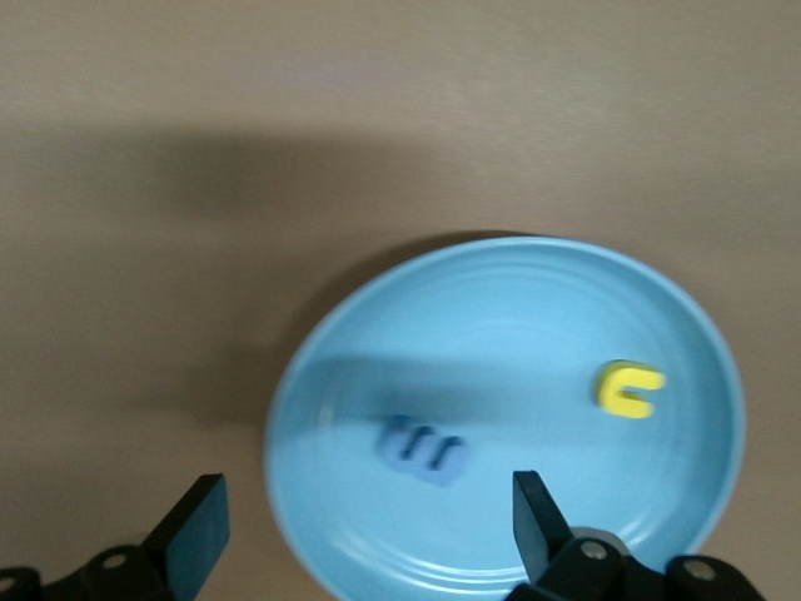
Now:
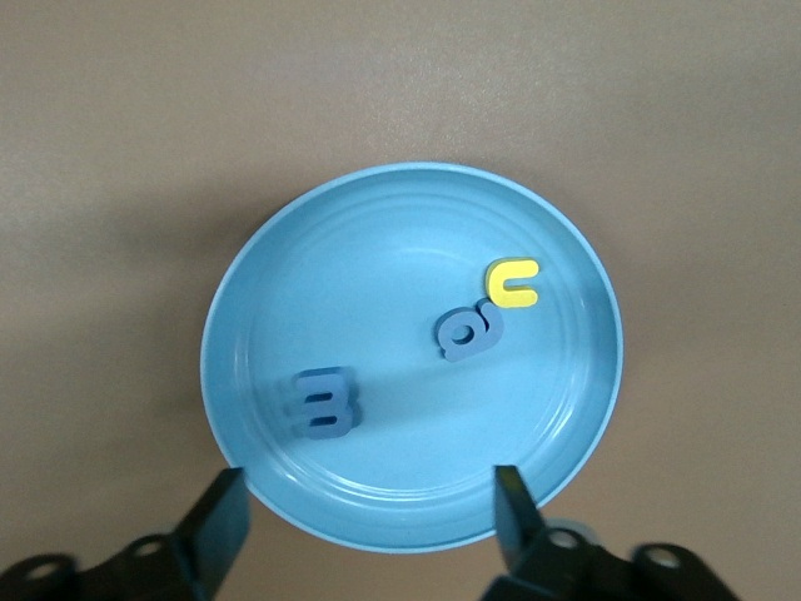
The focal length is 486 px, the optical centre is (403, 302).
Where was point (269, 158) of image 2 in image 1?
[419, 186]
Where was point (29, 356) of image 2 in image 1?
[83, 322]
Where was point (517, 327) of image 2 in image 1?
[615, 433]
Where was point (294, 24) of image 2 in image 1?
[497, 52]
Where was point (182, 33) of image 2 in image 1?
[372, 25]
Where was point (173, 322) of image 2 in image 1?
[253, 330]
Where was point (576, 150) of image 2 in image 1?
[740, 270]
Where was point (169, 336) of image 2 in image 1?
[244, 343]
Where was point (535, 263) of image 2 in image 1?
[660, 377]
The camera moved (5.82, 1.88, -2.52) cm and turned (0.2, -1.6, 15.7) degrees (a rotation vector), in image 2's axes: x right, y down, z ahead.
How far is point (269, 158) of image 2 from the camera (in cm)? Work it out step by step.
Same point in image 1: (419, 186)
Lens distortion: small
Without the rotation = (419, 186) rotated by (-0.2, 1.6, -15.7) degrees = (401, 186)
Shift in x = 401 − 269 = 132 px
Pixels from centre = 401 − 403 = -2 px
Depth = (focal length × move right − pixels from centre × move ahead) / shift = (486 × 5.82 − (-2) × (-2.52)) / 132 = (2828.52 − 5.04) / 132 = 2823.48 / 132 = 21.4 cm
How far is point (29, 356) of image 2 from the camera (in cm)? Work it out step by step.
Same point in image 1: (83, 322)
Lens distortion: small
Without the rotation = (83, 322) rotated by (-0.2, 1.6, -15.7) degrees = (119, 406)
Shift in x = 119 − 29 = 90 px
Pixels from centre = 119 − 403 = -284 px
Depth = (focal length × move right − pixels from centre × move ahead) / shift = (486 × 5.82 − (-284) × (-2.52)) / 90 = (2828.52 − 715.68) / 90 = 2112.84 / 90 = 23.5 cm
